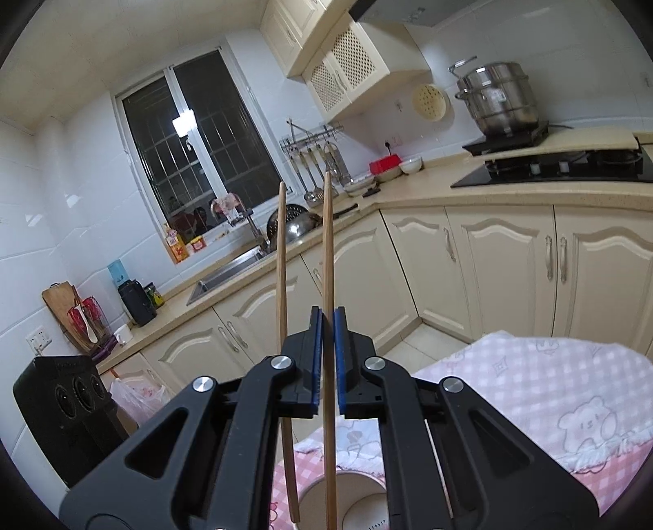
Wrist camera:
**Question:** the depth at the spot at pixel (x=485, y=85)? (in m) Roughly is fine.
**Answer:** 0.6 m

**Question:** How far does the camera sit from the spot at pixel (x=308, y=175)? (in m) Roughly is fine.
**Answer:** 1.6 m

**Question:** closest to cam between the spot at pixel (x=190, y=369) and the spot at pixel (x=365, y=161)?
**Answer:** The spot at pixel (x=190, y=369)

**Question:** How far away from the viewer does the spot at pixel (x=144, y=142) sit? (in m) Roughly is fine.
**Answer:** 1.2 m

**Question:** Who's farther from the camera here, the spot at pixel (x=286, y=411) or the spot at pixel (x=391, y=304)?
**Answer:** The spot at pixel (x=391, y=304)

